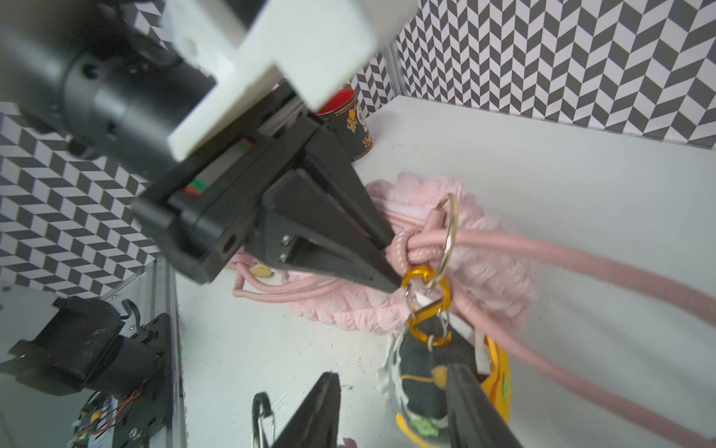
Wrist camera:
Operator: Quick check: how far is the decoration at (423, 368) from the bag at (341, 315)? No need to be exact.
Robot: The distance is about 73 mm.
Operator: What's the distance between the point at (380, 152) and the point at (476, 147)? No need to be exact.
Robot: About 191 mm.
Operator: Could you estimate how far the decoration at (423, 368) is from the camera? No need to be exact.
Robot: 123 mm or so.
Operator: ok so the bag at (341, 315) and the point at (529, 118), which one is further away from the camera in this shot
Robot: The point at (529, 118).
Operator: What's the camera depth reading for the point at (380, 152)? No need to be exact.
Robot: About 539 mm from the camera.
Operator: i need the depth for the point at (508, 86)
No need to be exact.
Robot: Roughly 461 mm from the viewpoint.
